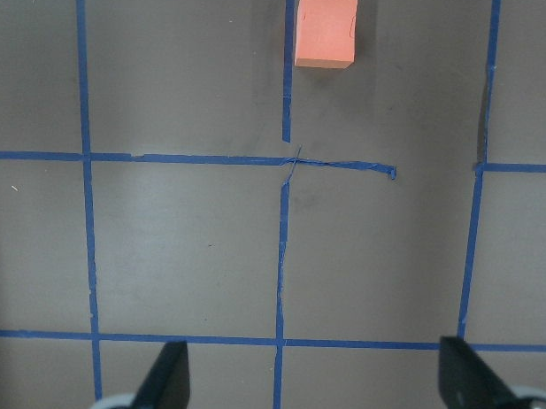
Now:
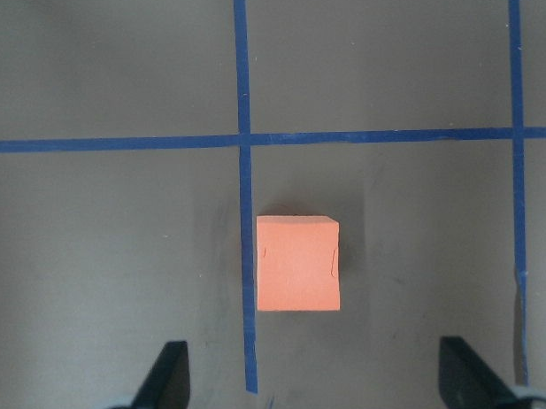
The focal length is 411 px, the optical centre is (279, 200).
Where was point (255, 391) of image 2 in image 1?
[288, 141]
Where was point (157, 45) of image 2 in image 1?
out of view
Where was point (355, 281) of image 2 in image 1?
[366, 65]
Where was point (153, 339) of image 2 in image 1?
[219, 98]
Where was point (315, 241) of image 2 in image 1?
[340, 10]
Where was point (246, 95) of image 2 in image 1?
out of view
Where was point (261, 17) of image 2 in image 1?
out of view
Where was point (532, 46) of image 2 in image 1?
out of view
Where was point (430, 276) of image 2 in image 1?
[422, 64]
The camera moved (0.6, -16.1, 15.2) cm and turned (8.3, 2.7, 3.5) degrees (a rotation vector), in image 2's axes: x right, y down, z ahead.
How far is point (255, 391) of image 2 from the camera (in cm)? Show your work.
Match in image 1: (288, 141)
Lens distortion: small
With the camera's turn undone = (288, 141) rotated by (-8.3, -2.7, -3.5) degrees = (267, 201)
Parallax in y = 201 - 391 = -190 px
Pixels from centre = 201 - 200 = 1 px
Depth = (focal length × move down - pixels from centre × move ahead) / parallax = (411 × (-16.1) - 1 × 15.2) / (-190) = (-6617.1 - 15.2) / (-190) = -6632.3 / (-190) = 34.9 cm
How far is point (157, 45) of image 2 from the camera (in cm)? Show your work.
Match in image 1: out of view, so can't triangulate
Estimated depth ≈ 33.6 cm
